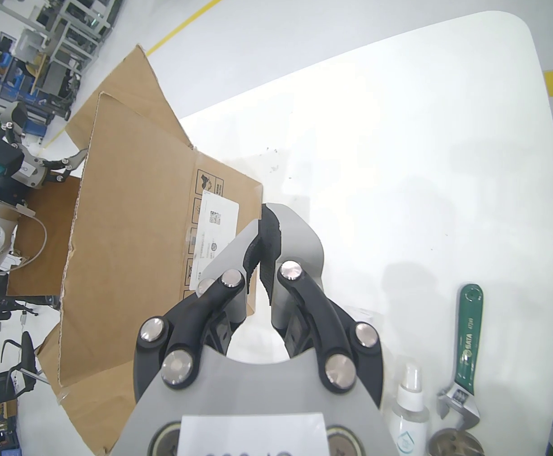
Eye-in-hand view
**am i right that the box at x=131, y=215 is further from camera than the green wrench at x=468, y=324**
no

